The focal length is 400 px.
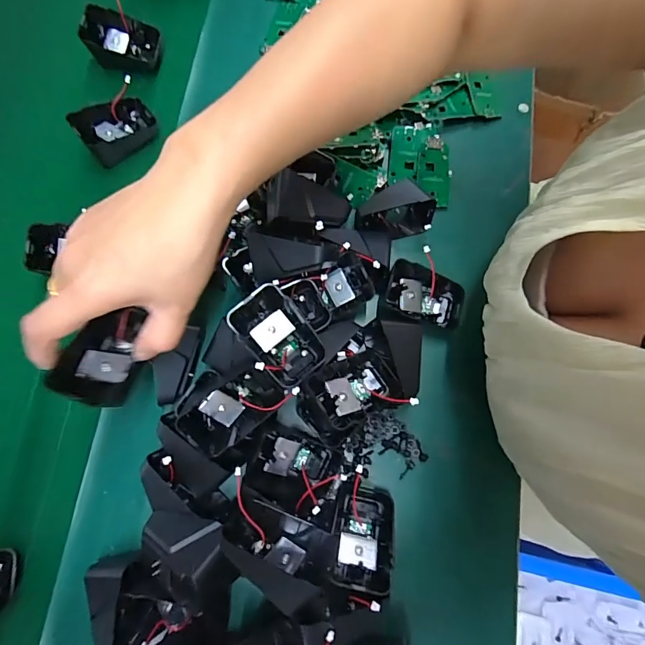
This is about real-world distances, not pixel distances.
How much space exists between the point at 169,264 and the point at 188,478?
0.18 m

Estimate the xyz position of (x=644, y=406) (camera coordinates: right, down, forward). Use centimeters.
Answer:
(12.9, 3.4, 16.0)

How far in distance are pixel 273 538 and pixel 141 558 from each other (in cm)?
9.8

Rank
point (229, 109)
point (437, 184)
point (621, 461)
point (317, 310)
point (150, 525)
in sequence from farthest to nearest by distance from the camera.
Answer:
point (437, 184)
point (317, 310)
point (150, 525)
point (229, 109)
point (621, 461)

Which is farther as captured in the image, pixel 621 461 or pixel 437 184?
pixel 437 184

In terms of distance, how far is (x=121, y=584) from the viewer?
10.41 inches

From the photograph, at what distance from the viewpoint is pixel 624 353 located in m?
0.17

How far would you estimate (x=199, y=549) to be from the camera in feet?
0.84

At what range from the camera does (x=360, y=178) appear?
1.199 ft

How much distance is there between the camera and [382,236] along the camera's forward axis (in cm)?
34.0

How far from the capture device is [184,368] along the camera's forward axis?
0.31 metres

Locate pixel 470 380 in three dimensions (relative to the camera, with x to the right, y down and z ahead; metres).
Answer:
(0.122, 0.048, 0.331)

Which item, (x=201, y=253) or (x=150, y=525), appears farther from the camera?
(x=150, y=525)

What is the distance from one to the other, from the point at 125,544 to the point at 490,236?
1.318 ft

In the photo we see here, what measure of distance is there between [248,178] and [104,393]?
159 mm

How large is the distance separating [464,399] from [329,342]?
0.12 metres

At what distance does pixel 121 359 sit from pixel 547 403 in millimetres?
258

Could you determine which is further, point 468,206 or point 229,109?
point 468,206

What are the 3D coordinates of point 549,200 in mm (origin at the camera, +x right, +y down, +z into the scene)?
(135, -73, 238)

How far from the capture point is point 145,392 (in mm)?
334

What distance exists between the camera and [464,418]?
1.066ft

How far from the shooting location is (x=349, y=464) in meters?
0.32

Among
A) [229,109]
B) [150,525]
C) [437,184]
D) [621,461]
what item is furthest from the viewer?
[437,184]
